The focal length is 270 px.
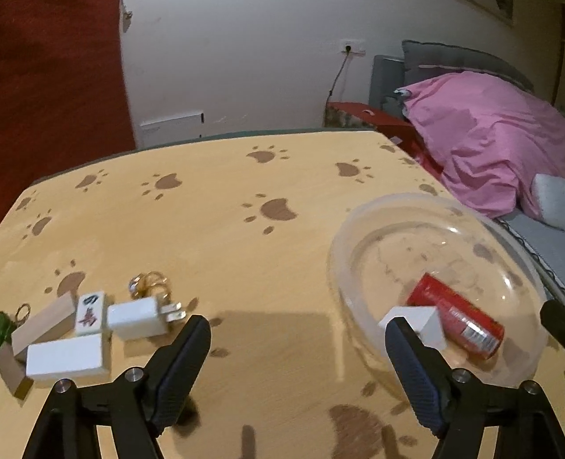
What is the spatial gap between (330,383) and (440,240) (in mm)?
209

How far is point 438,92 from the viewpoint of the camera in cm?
126.1

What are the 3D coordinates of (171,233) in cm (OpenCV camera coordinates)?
(-11.9, 0.4, 27.5)

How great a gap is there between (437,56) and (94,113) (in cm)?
189.3

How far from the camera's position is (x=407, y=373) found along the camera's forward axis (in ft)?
0.269

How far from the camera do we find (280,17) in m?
1.228

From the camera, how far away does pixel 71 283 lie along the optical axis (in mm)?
217

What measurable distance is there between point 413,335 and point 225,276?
0.571ft

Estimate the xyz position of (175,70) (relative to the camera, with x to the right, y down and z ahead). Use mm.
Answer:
(-622, -919, 1291)

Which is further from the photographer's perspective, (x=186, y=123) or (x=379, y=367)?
(x=186, y=123)

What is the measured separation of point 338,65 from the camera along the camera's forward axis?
1483mm

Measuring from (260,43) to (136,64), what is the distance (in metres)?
0.723

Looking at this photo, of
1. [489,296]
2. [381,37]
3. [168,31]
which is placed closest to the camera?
[489,296]

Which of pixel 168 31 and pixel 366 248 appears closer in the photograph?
pixel 366 248

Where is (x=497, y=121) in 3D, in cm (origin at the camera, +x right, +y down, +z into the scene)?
(91.0, -48.7, 84.2)

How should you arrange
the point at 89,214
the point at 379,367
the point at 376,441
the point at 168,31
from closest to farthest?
the point at 376,441 < the point at 379,367 < the point at 89,214 < the point at 168,31

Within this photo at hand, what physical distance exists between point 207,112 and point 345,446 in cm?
168.9

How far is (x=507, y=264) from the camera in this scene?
244 millimetres

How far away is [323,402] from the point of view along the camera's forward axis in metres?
0.153

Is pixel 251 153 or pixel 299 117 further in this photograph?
pixel 299 117

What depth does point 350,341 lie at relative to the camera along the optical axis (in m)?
0.188

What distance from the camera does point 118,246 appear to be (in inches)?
10.21

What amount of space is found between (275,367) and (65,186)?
0.461m
